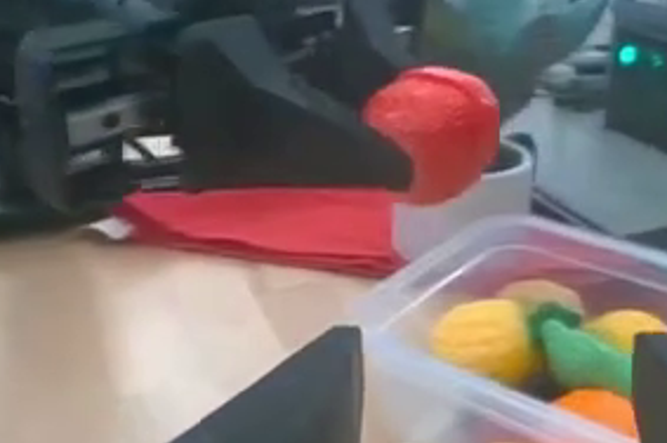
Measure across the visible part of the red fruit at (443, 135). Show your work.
Actual span ≈ 4.1 cm
Opposite edges: (410, 72), (470, 184)
Span in pixels = √((470 - 410)² + (184 - 72)²) = 127 px
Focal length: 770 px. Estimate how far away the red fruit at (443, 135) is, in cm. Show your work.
Distance from the camera = focal length × actual span / span in pixels = 770 × 4.1 / 127 = 24.9 cm
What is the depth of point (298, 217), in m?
0.600
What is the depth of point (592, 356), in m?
0.383
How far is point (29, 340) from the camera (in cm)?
45.0
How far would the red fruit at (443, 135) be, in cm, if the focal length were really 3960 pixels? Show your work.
Distance from the camera = focal length × actual span / span in pixels = 3960 × 4.1 / 127 = 127.8 cm
